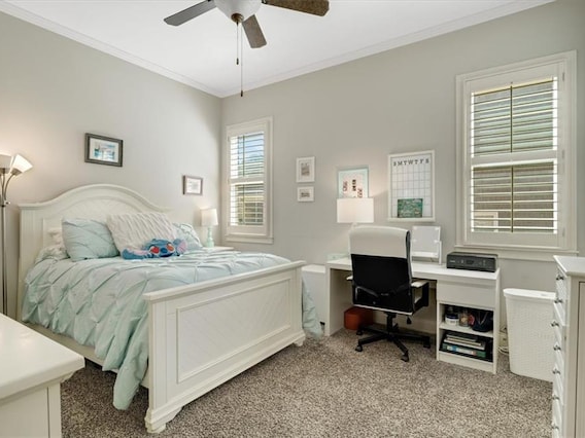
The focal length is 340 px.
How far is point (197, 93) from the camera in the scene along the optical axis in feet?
14.8

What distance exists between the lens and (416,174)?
10.7 ft

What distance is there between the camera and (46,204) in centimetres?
300

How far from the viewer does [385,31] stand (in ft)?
10.6

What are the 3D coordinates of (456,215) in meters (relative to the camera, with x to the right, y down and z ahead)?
(1.49, -0.03, 3.06)

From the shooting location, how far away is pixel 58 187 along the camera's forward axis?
3195 mm

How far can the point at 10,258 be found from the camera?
9.49ft

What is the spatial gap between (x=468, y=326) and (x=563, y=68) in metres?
2.13

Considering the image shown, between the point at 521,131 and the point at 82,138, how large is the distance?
4.05 metres

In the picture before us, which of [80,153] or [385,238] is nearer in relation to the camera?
[385,238]

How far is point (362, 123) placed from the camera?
3604 mm

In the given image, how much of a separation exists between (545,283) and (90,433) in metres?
3.29

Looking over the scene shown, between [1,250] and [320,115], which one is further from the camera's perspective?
[320,115]

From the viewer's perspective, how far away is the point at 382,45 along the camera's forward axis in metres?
3.44

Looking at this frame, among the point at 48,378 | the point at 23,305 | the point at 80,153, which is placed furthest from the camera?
the point at 80,153

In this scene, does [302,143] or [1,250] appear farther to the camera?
[302,143]

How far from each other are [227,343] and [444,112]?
9.01 ft

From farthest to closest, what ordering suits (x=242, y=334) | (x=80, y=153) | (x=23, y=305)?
(x=80, y=153) → (x=23, y=305) → (x=242, y=334)

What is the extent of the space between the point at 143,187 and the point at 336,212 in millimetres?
2267

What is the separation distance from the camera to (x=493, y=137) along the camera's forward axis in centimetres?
291

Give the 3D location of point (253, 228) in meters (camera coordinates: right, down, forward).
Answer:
(-0.52, 0.13, 4.48)

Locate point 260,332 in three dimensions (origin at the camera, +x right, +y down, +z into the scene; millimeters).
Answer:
(-242, 849, 2503)

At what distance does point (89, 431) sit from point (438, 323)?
2407 millimetres
